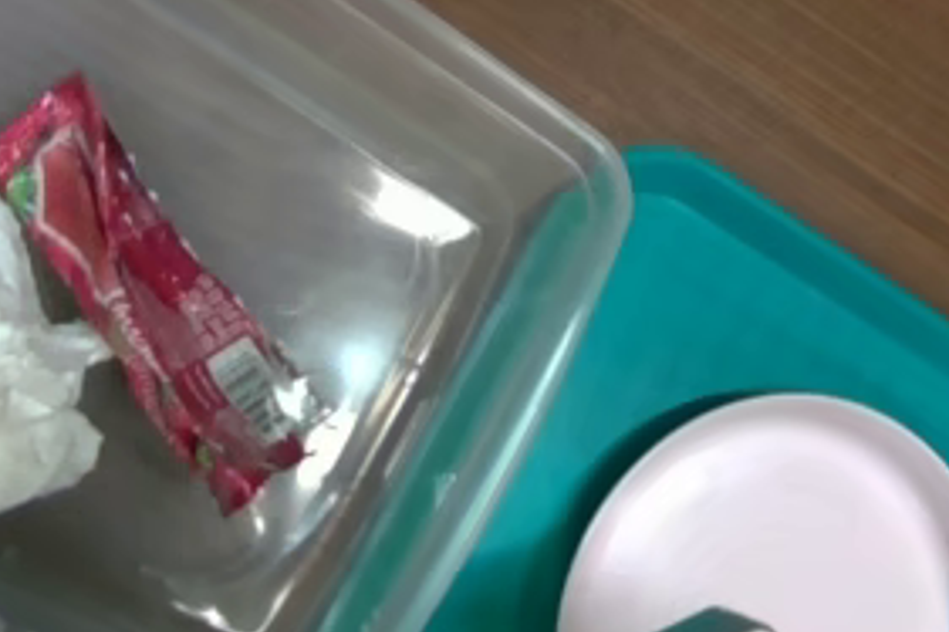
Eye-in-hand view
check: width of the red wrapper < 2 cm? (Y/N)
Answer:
N
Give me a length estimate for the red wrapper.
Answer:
Maybe 12.8 cm.
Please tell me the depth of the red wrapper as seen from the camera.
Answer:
Estimated at 32.1 cm.
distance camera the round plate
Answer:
About 41.8 cm.
